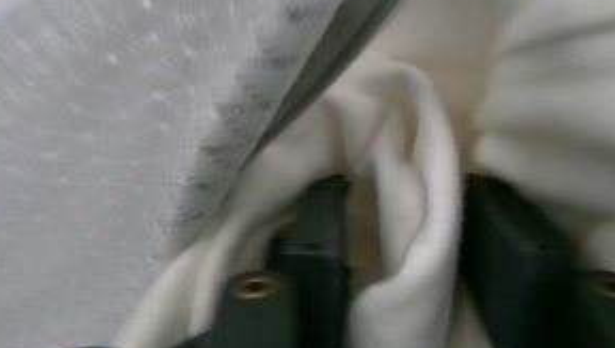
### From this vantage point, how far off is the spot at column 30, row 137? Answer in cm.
around 22.7cm

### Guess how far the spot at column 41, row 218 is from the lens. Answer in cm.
around 19.4cm

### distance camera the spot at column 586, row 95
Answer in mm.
around 82mm

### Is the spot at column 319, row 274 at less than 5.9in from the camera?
yes

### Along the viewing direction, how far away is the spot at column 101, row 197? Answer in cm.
around 19.7cm

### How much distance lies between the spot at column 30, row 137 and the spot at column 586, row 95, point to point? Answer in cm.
around 23.0cm

